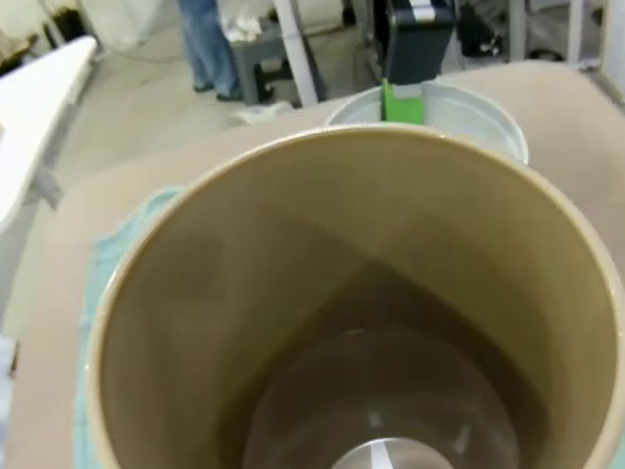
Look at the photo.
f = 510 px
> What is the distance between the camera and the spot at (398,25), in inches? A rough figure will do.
9 in
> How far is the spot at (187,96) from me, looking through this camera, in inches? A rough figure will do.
93 in
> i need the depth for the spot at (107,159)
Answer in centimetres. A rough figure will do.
216 cm
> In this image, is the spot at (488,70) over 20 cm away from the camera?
yes
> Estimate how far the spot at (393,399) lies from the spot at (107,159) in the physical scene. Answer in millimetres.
2257 mm
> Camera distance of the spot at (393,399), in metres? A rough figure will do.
0.15 m
